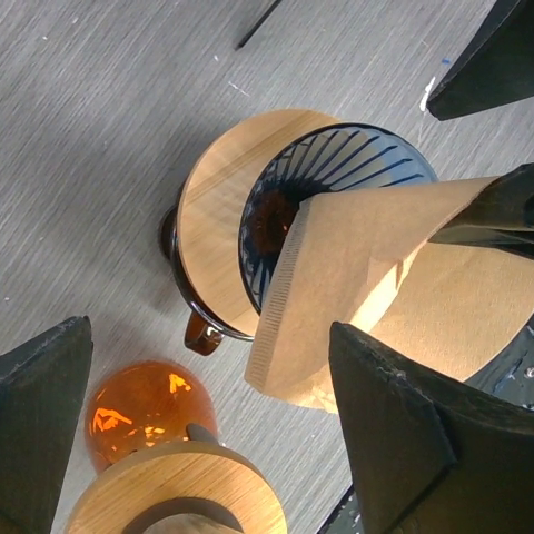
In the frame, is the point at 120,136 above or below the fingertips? above
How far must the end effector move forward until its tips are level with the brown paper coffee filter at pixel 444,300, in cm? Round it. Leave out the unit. 3
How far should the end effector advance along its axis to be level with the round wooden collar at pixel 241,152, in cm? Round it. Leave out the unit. 11
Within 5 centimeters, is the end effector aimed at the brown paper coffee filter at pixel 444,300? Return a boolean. false
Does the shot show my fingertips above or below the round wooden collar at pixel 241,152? below
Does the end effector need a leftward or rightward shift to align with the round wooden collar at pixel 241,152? right
